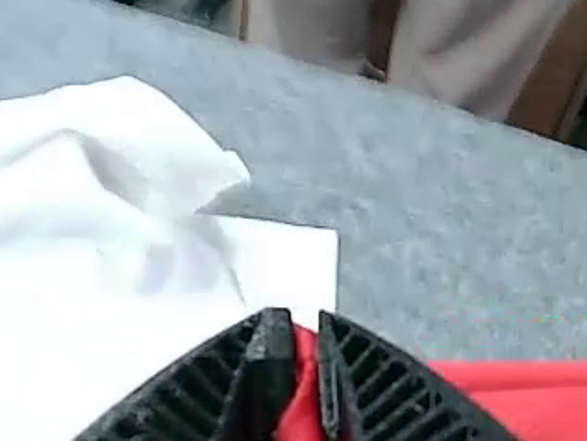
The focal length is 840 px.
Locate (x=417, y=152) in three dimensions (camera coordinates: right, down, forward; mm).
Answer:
(67, -37, 451)

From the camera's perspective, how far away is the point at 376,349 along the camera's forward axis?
0.124 m

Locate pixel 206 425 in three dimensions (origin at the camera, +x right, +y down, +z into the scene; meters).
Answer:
(-0.011, 0.025, 0.105)

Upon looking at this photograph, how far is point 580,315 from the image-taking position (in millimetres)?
371

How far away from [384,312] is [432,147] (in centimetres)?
12.4

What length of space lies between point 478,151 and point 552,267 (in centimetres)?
8.9

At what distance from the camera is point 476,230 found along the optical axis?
40.8 centimetres

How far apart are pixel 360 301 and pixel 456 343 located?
0.149 ft

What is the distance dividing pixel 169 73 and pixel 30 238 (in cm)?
19.1

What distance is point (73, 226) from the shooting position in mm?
332

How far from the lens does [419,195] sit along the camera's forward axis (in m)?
0.426

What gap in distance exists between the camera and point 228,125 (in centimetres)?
46.4

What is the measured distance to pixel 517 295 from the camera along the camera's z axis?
379 mm

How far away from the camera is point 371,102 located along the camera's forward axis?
48.4cm

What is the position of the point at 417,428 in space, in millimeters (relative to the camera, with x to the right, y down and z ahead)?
(15, 25, 102)

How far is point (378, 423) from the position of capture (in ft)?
0.353

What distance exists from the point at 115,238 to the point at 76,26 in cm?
24.0
